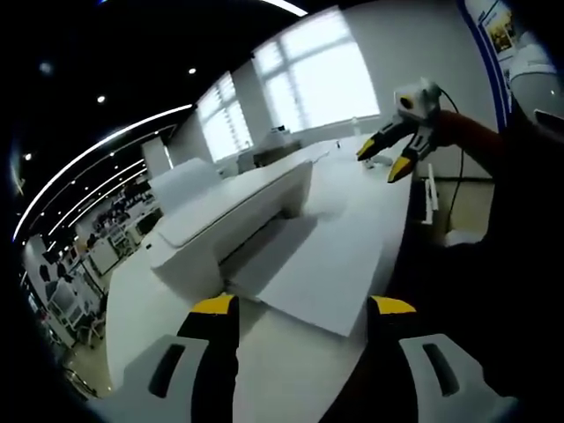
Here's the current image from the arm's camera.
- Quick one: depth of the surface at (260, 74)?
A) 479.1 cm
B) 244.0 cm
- B) 244.0 cm
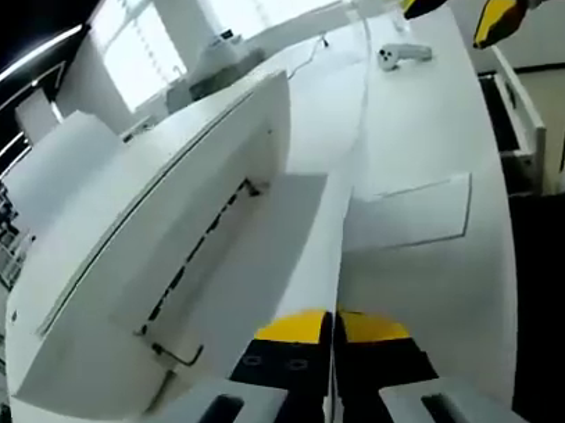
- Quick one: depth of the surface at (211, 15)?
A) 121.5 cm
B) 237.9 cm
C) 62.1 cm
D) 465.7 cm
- B) 237.9 cm
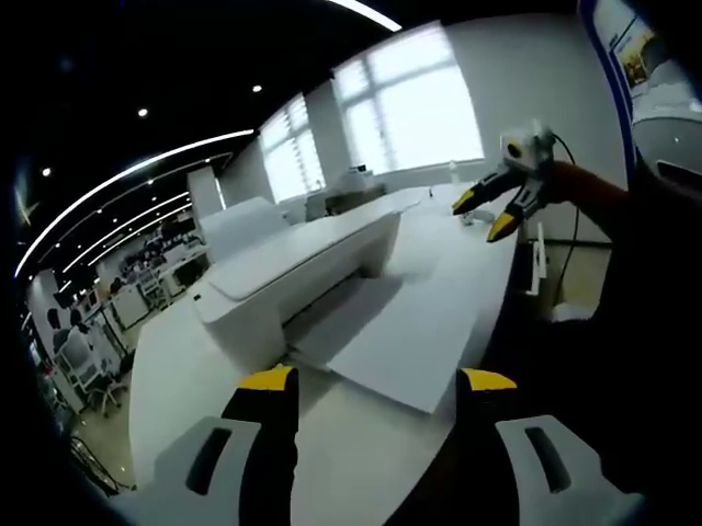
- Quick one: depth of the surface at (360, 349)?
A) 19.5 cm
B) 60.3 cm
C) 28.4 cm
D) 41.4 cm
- C) 28.4 cm
